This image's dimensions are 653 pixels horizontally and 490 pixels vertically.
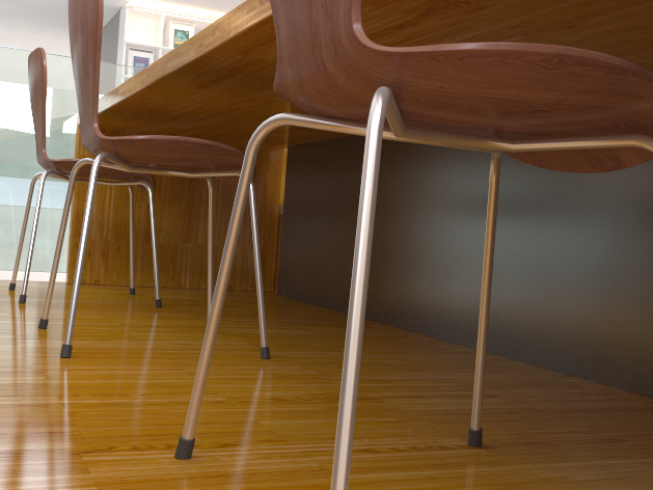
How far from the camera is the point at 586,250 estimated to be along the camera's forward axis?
5.82 ft

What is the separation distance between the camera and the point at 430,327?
2346mm

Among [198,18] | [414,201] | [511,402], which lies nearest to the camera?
[511,402]

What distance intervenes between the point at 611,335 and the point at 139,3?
826 centimetres

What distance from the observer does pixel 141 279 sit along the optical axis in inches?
135

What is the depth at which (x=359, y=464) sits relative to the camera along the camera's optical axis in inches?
39.5

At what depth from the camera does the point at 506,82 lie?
698 mm

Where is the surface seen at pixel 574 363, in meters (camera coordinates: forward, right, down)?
(1.79, 0.49, 0.24)

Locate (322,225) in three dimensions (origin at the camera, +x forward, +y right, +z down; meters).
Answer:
(3.09, -0.01, -0.06)

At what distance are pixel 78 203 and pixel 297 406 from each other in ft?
7.25

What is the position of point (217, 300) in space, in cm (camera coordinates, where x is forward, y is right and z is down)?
(97, -11, 6)

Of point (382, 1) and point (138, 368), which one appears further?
point (138, 368)

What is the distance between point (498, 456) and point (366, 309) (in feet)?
5.39

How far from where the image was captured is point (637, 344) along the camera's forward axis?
1.62 metres

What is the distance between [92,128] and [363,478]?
3.42 feet

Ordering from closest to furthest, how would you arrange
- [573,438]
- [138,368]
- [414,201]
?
[573,438], [138,368], [414,201]

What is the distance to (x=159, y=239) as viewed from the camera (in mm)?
3441

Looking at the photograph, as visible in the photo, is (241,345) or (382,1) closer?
(382,1)

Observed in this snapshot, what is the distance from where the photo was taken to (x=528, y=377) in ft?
5.71

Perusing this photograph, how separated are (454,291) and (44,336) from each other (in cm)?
95

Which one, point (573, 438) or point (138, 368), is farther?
point (138, 368)

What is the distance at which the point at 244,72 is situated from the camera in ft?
6.13

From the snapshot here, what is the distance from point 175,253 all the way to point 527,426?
2.36 meters
